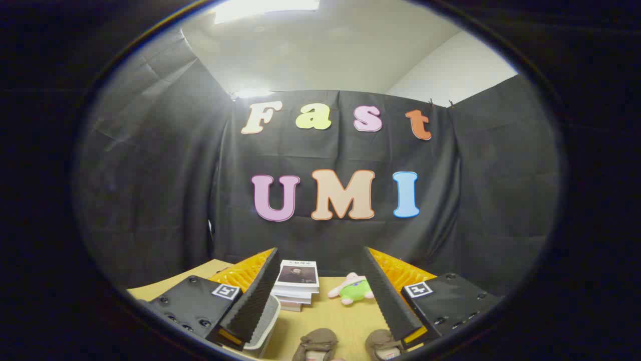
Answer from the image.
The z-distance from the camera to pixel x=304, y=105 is 107.8 cm.
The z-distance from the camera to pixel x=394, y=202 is 92.8 cm.
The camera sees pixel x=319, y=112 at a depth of 105.6 cm.
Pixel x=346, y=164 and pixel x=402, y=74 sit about 215.4 cm from each other.
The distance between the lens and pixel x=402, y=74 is 166.1 cm.
